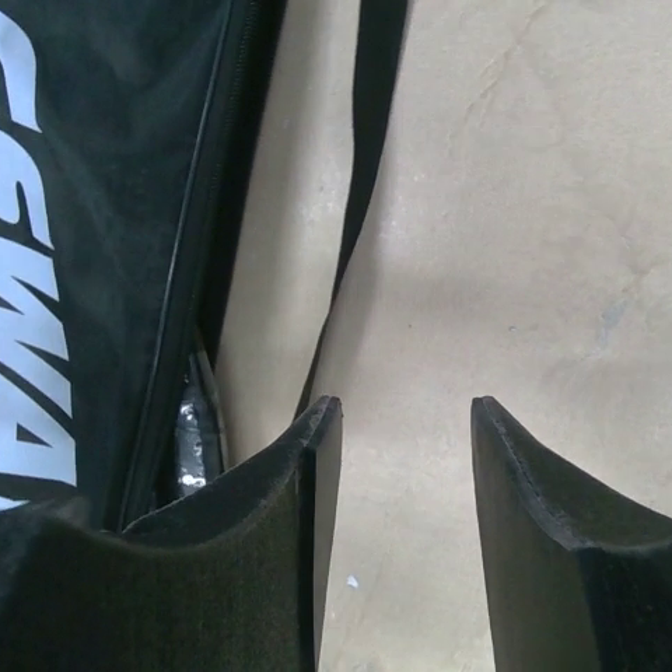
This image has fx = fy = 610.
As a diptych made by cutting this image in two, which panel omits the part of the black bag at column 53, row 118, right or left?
Right.
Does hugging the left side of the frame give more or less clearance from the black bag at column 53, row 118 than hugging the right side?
Less.
